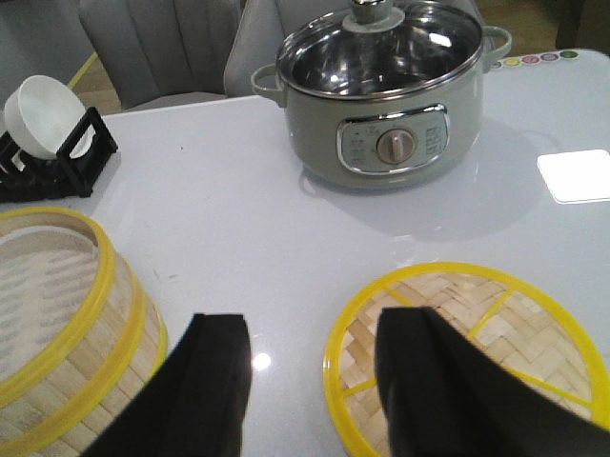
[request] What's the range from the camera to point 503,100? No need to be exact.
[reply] 671 mm
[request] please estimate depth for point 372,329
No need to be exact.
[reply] 414 mm
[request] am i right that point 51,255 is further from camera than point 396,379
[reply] Yes
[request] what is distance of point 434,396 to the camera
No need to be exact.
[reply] 80 mm
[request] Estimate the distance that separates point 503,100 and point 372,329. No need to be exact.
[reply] 433 mm
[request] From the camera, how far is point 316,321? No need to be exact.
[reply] 461 mm
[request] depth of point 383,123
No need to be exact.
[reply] 483 mm
